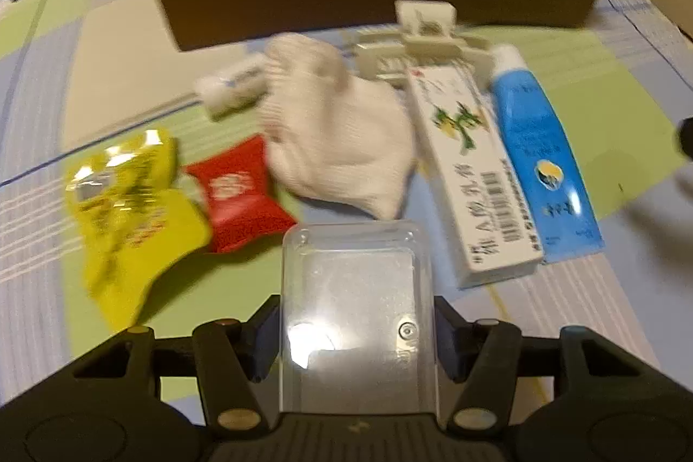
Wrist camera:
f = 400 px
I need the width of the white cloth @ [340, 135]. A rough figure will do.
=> That'd be about 8 centimetres.
